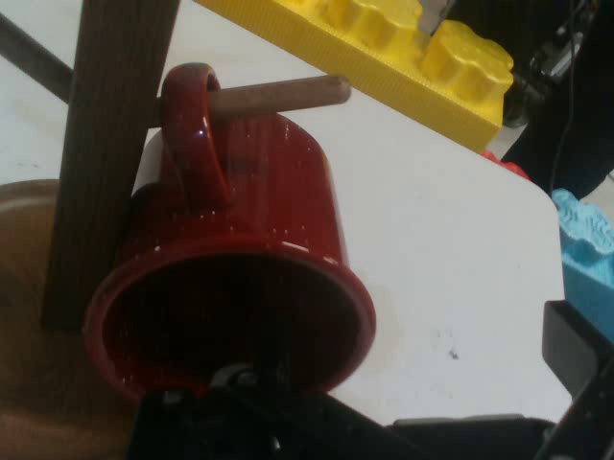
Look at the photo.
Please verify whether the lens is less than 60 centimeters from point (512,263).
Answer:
yes
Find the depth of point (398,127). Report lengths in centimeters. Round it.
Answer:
I'd say 49 centimeters.
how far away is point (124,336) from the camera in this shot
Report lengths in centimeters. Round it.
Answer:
The depth is 22 centimeters.
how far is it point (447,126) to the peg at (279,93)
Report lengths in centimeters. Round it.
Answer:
Estimated: 65 centimeters.
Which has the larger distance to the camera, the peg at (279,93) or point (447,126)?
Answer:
It would be point (447,126).
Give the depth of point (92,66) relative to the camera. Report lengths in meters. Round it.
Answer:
Estimated at 0.16 meters.
